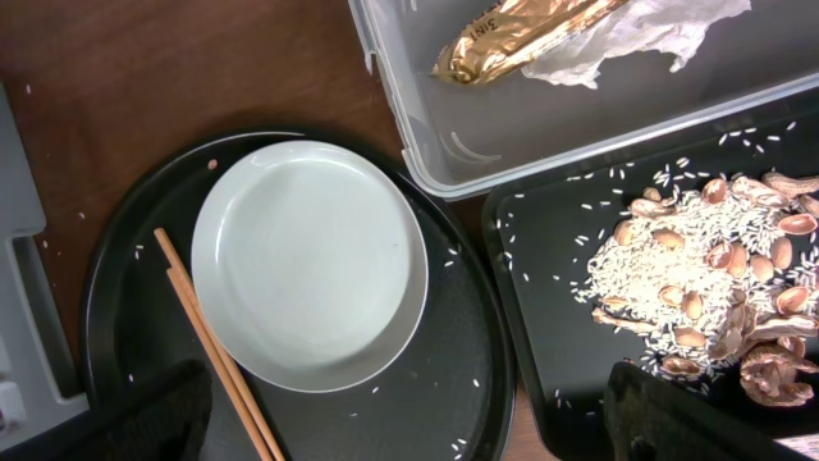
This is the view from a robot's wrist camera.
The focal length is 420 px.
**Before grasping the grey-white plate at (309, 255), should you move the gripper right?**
nope

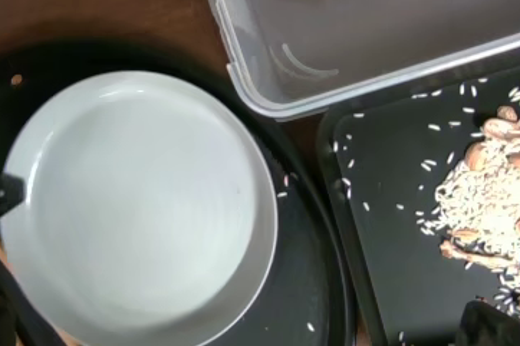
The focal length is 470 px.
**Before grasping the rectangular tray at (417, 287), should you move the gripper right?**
yep

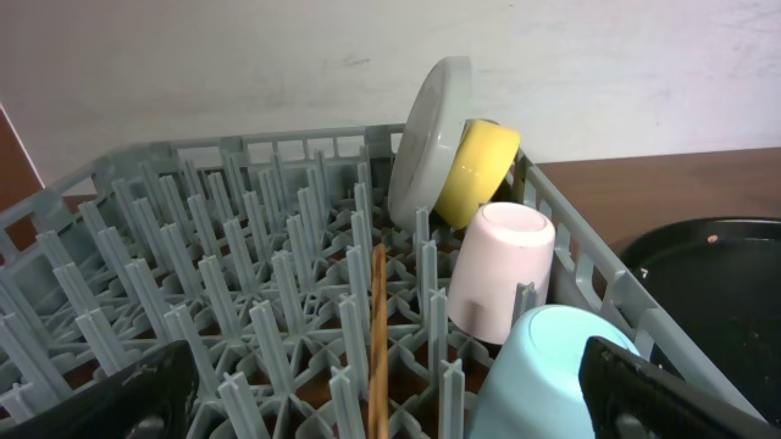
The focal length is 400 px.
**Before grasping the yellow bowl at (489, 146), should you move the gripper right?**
yep

